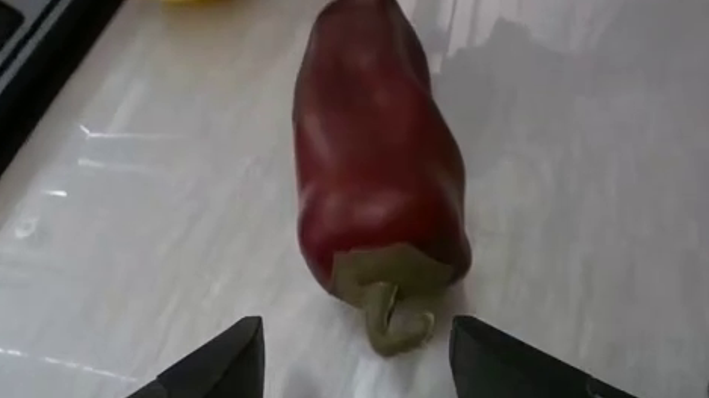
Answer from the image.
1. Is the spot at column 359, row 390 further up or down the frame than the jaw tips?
down
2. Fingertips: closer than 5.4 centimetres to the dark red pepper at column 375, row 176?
yes
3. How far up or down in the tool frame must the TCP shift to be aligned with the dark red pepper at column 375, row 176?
3.6 centimetres up
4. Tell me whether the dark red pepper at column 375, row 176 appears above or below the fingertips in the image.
above
